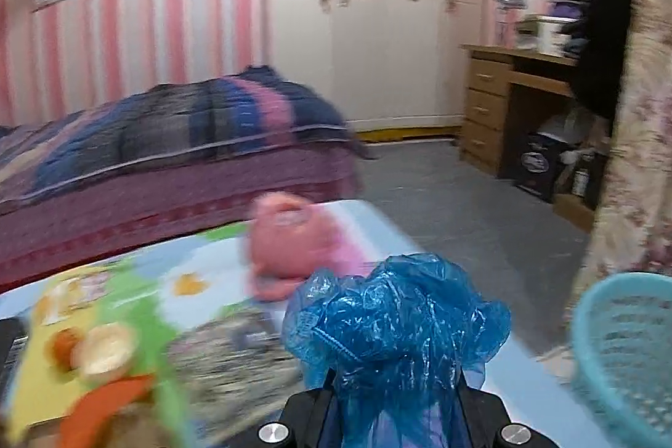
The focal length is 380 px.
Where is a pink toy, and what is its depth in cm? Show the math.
Location: (295, 237)
Edges: (248, 247), (340, 247)
Span in the image = 340 - 248 = 92 px
Real span ≈ 8.8 cm
Depth = focal length * real span / span in the image = 380 * 8.8 / 92 = 36.3 cm
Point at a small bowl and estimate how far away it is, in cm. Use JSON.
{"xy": [103, 357], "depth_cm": 25.2}
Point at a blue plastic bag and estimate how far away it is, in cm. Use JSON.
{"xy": [398, 334], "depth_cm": 10.3}
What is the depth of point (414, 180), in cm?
199.0
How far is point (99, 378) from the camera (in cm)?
22.9
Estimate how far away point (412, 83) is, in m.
2.464
